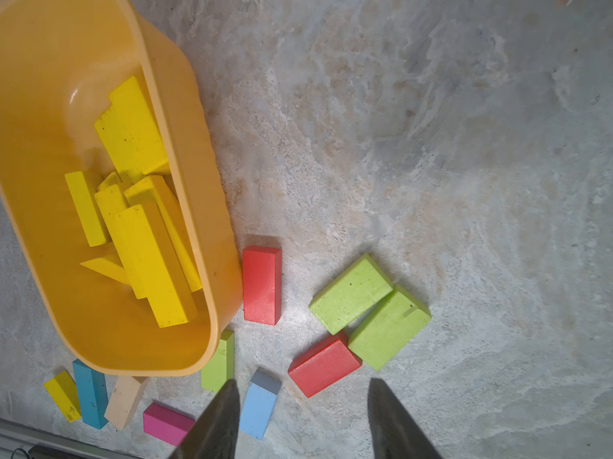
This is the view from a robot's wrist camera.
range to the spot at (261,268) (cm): 20.9
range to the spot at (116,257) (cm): 22.8
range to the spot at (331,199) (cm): 19.8
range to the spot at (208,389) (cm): 25.4
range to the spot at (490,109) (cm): 16.2
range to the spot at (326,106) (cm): 18.5
